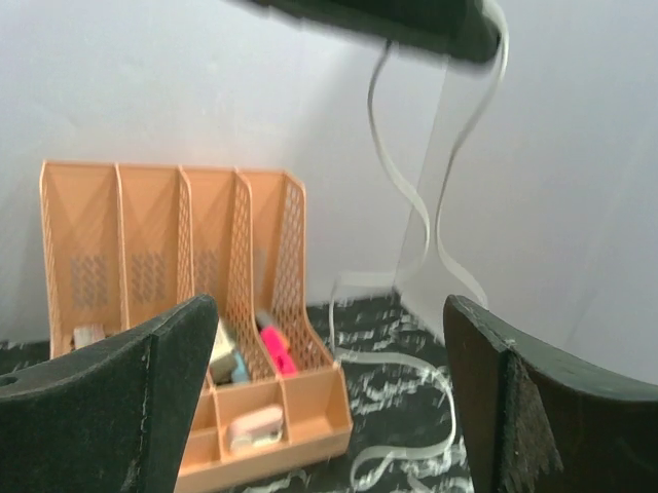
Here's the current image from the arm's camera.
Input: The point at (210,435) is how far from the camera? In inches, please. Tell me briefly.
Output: That's 19.3 inches.
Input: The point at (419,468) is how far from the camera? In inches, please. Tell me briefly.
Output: That's 22.2 inches.
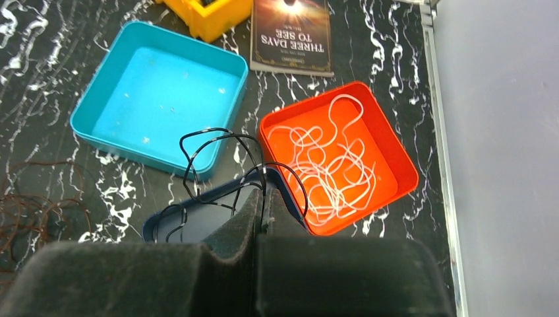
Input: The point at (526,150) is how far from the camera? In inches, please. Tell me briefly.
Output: That's 15.5 inches.
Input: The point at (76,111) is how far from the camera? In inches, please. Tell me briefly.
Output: That's 13.8 inches.
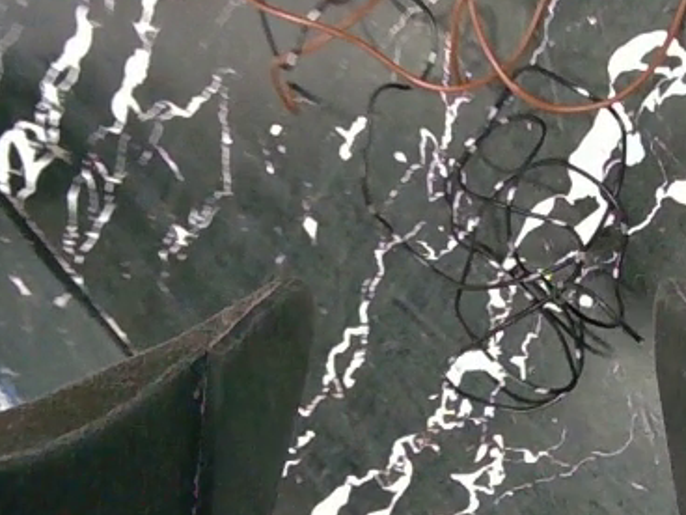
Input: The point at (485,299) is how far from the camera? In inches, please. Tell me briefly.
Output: That's 9.3 inches.
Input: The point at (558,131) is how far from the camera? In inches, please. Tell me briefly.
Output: That's 8.5 inches.
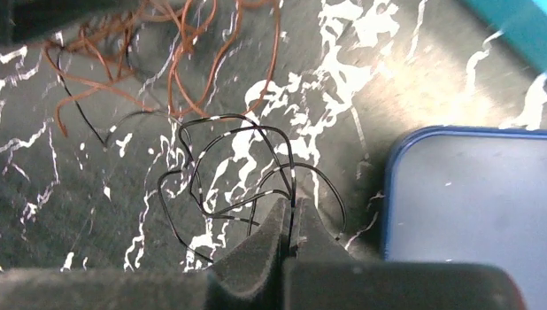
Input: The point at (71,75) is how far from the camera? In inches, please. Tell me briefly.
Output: That's 10.5 inches.
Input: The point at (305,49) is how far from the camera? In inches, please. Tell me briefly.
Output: That's 8.8 inches.
